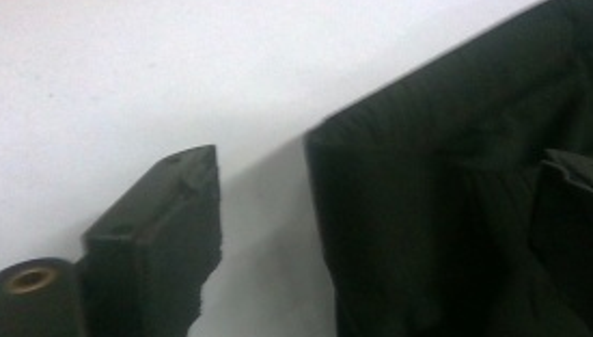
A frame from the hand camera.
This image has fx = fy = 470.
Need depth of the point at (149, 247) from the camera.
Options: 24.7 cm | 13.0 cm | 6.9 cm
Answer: 6.9 cm
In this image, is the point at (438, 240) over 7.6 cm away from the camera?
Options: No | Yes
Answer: Yes
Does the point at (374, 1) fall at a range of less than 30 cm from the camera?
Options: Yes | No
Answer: Yes
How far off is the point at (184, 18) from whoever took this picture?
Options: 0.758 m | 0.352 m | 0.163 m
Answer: 0.163 m
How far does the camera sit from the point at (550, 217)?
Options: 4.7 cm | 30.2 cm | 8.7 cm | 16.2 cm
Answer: 8.7 cm
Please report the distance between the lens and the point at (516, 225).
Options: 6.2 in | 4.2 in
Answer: 4.2 in
